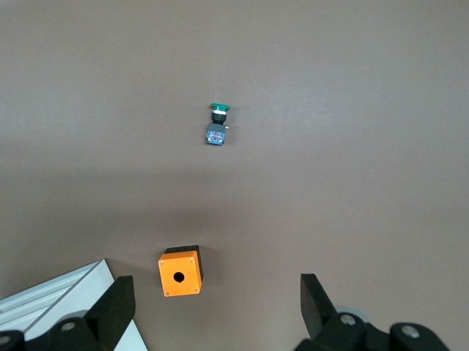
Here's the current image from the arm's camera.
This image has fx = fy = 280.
Ignoring sideways offset, the green cap is ahead of the fingertips along the tool axis by 41.1 centimeters.
Measured along the approach axis, the fingertips are short of the orange box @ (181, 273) by 38.8 centimeters.
For a straight-on approach to the green cap, shift the end effector 2.3 centimeters to the left and 15.1 centimeters up.
